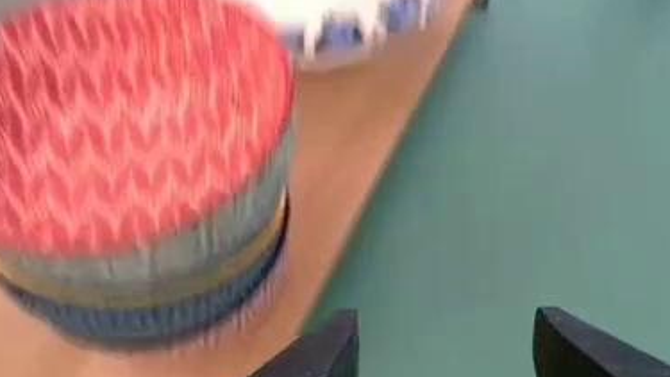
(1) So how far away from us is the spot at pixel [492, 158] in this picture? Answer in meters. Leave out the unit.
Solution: 0.394
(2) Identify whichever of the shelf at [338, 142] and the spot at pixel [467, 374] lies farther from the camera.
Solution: shelf at [338, 142]
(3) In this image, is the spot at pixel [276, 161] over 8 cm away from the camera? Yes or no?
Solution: Yes.
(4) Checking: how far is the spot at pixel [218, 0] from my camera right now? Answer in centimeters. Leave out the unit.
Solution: 23.7
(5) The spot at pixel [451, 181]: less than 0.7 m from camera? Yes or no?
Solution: Yes.
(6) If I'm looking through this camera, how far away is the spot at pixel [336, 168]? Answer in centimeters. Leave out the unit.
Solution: 35.1
